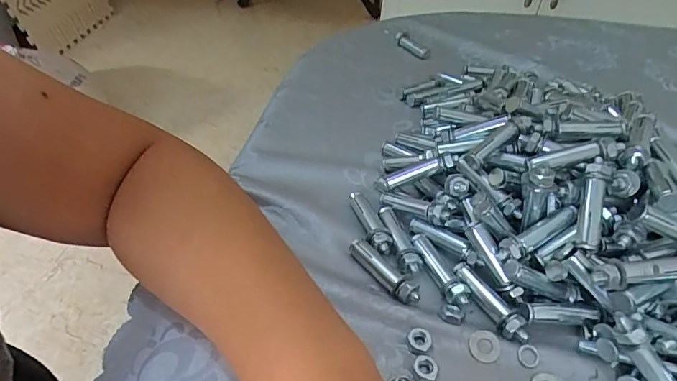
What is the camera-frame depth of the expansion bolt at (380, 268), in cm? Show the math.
Edge pixels: (350, 244), (418, 301)
Physical size across the line of sight ≈ 5.5 cm
Apparent size = √((418 - 350)² + (301 - 244)²) = 89 px
Focal length ≈ 450 px
Distance = focal length · physical size / apparent size = 450 · 5.5 / 89 = 27.8 cm
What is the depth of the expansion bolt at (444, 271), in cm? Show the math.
Edge pixels: (412, 237), (466, 304)
Physical size across the line of sight ≈ 5.4 cm
Apparent size = √((466 - 412)² + (304 - 237)²) = 86 px
Distance = focal length · physical size / apparent size = 450 · 5.4 / 86 = 28.3 cm
